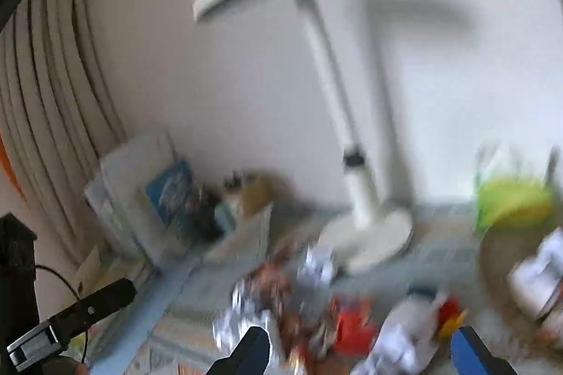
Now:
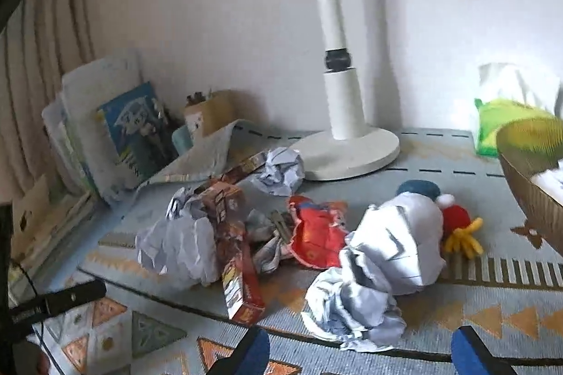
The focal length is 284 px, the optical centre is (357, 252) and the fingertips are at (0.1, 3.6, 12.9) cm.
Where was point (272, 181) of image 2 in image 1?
[313, 276]
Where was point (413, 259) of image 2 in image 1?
[414, 355]
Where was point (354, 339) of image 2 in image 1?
out of view
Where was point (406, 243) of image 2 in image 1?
[409, 344]
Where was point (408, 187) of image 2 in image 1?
[415, 287]
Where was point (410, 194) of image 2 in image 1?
[415, 296]
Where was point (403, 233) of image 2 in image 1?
[408, 336]
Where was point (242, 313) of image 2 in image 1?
out of view
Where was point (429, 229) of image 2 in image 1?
[426, 328]
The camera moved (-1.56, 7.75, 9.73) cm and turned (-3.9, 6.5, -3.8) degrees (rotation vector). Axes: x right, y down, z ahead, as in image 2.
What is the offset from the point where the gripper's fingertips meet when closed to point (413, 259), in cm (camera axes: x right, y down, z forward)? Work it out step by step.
Same point in image 1: (414, 355)
Lens distortion: too large to triangulate
Estimated depth ≈ 15.1 cm
Right of the camera = (x - centre x) · depth / focal length = (413 - 357) · 15.1 / 284 = 3.0 cm
Down from the camera = (y - centre y) · depth / focal length = (259 - 252) · 15.1 / 284 = 0.4 cm
From the fingertips = (right, down, depth) - fingertips = (3.0, 0.4, 15.1) - (0.1, 3.6, 12.9) = (2.9, -3.2, 2.2) cm
Between the fingers? no
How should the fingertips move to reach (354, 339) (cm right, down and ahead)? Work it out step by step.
Same point in image 1: out of view, so can't triangulate
Estimated depth ≈ 14.6 cm
Right of the camera = (x - centre x) · depth / focal length = (354 - 357) · 14.6 / 284 = -0.2 cm
Down from the camera = (y - centre y) · depth / focal length = (339 - 252) · 14.6 / 284 = 4.5 cm
From the fingertips = (right, down, depth) - fingertips = (-0.2, 4.5, 14.6) - (0.1, 3.6, 12.9) = (-0.3, 0.9, 1.7) cm
Between the fingers? maybe
